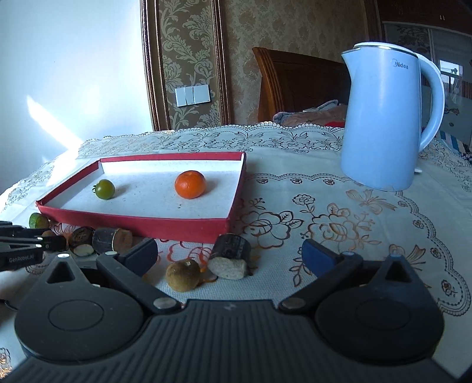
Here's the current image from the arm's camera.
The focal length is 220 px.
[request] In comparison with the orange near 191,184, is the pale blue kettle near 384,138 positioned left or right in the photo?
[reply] right
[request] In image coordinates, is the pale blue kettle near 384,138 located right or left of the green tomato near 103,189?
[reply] right
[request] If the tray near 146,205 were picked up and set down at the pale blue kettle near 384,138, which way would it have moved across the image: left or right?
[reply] right
